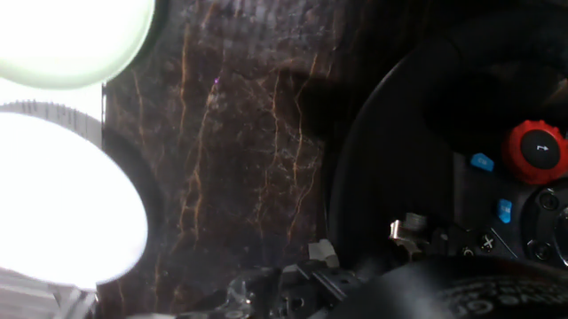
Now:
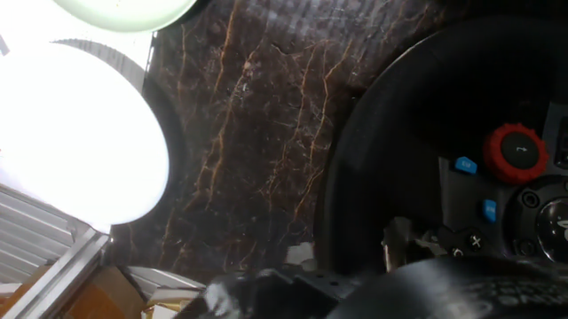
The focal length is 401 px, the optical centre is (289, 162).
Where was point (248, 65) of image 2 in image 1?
[211, 97]
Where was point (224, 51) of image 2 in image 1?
[183, 88]
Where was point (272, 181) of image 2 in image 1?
[258, 208]
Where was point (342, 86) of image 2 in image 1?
[314, 103]
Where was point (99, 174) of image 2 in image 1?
[73, 235]
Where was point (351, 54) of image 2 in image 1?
[319, 69]
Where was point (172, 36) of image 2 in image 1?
[123, 82]
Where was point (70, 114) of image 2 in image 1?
[28, 181]
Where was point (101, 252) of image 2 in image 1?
[91, 312]
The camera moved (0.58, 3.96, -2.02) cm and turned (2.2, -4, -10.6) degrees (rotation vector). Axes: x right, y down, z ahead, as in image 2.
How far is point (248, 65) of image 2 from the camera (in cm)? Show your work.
In image 1: (211, 97)
Lens distortion: small
Without the rotation = (211, 97) rotated by (-2.2, 4, 10.6) degrees = (252, 103)
Parallax in y = 103 - 65 = 38 px
Pixels from centre = 103 - 162 = -59 px
Depth = (focal length · move down - pixels from centre · move ahead) / parallax = (401 · 3.96 - (-59) · (-2.02)) / 38 = (1587.96 - 119.18) / 38 = 1468.78 / 38 = 38.7 cm
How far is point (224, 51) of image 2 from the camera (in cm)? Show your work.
In image 1: (183, 88)
Lens distortion: small
Without the rotation = (183, 88) rotated by (-2.2, 4, 10.6) degrees = (227, 89)
Parallax in y = 89 - 51 = 38 px
Pixels from centre = 89 - 162 = -73 px
Depth = (focal length · move down - pixels from centre · move ahead) / parallax = (401 · 3.96 - (-73) · (-2.02)) / 38 = (1587.96 - 147.46) / 38 = 1440.5 / 38 = 37.9 cm
